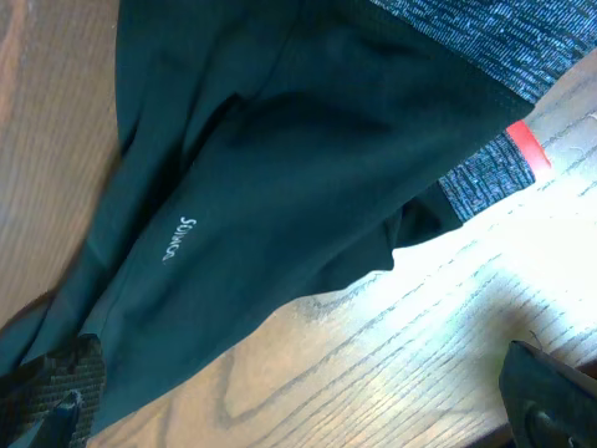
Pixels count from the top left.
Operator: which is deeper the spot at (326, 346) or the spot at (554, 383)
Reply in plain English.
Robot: The spot at (326, 346) is the more distant one.
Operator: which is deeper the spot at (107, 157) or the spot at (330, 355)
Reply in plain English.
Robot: The spot at (330, 355) is the more distant one.
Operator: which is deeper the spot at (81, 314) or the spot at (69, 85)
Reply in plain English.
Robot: The spot at (81, 314) is the more distant one.
